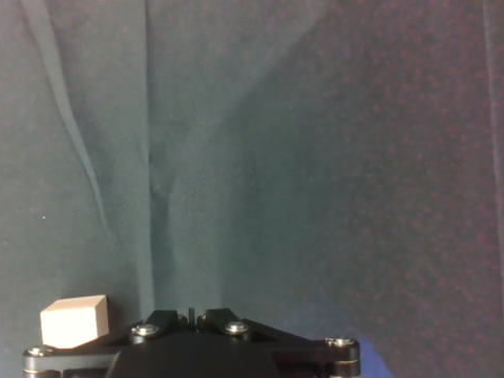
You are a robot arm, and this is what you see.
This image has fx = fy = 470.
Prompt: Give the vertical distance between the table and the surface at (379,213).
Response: 0.0 cm

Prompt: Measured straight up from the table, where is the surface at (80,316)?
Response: 2.8 cm

